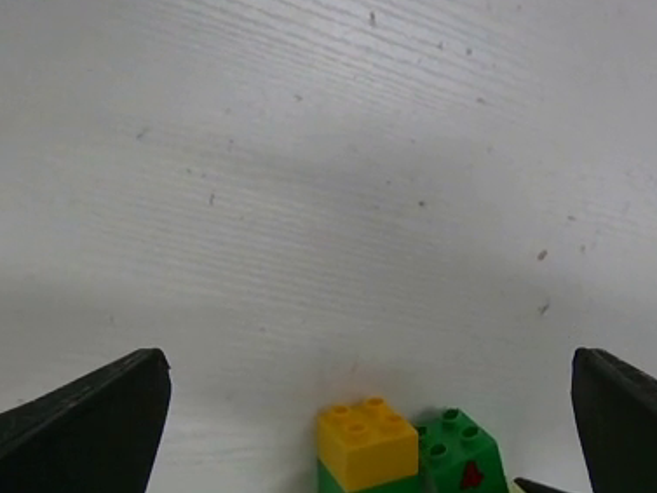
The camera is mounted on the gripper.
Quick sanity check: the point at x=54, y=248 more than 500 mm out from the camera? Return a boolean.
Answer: false
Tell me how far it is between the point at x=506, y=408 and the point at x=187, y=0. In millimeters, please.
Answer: 224 mm
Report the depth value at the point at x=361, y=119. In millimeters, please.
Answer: 262 mm
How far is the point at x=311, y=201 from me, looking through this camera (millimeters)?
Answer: 261 mm
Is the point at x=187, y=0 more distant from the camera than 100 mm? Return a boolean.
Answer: true
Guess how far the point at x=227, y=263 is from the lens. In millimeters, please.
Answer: 253 mm
